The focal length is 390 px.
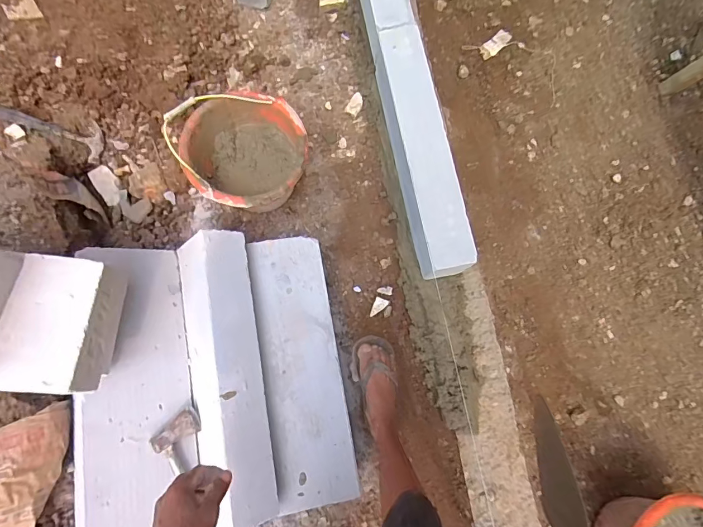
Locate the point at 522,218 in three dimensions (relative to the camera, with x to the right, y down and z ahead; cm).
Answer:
(45.1, -11.8, 101.2)

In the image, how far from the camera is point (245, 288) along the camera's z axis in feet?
2.760

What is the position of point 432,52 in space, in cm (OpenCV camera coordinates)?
(23.1, -60.2, 109.8)

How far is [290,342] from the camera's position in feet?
2.846

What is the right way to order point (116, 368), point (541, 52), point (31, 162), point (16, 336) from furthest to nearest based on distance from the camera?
point (541, 52), point (31, 162), point (116, 368), point (16, 336)

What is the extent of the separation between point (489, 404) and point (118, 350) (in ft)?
2.697

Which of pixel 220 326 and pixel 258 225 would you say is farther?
pixel 258 225

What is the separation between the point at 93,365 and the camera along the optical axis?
0.607m

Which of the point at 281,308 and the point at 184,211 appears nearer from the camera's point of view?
the point at 281,308

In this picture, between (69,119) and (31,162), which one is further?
(69,119)

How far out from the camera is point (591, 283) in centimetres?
98.0

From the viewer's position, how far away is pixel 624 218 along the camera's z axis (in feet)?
3.272

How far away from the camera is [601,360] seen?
0.954 metres

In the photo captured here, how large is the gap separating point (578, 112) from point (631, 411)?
78.0 centimetres

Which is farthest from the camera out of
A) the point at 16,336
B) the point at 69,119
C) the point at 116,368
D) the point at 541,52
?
the point at 541,52

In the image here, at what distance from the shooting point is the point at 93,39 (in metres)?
0.987

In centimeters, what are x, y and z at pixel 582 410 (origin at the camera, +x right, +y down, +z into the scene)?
(56.1, 35.7, 93.6)

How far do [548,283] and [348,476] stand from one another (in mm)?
672

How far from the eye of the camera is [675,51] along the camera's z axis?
106.2 centimetres

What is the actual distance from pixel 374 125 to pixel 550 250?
57.0 centimetres

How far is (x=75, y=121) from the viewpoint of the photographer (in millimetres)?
963

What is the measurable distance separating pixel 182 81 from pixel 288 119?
13.97 inches

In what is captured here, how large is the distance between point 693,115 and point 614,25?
32.6 centimetres
